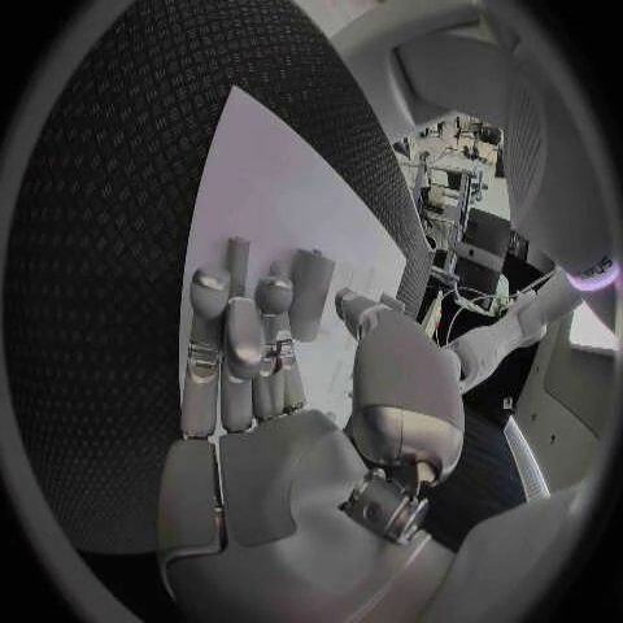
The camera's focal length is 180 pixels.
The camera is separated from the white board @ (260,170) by 0.103m.
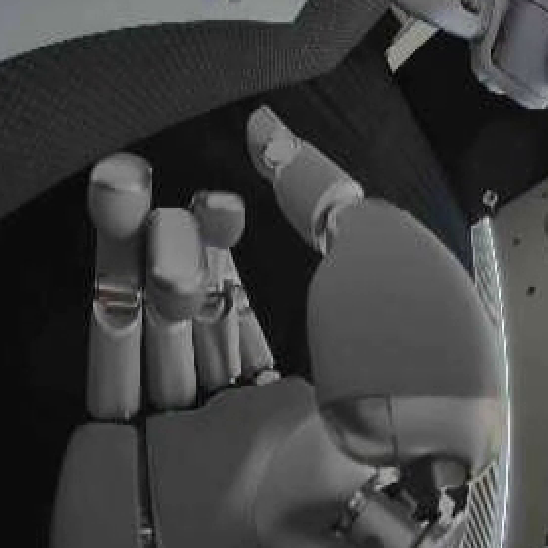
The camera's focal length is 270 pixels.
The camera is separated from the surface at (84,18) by 0.099m.
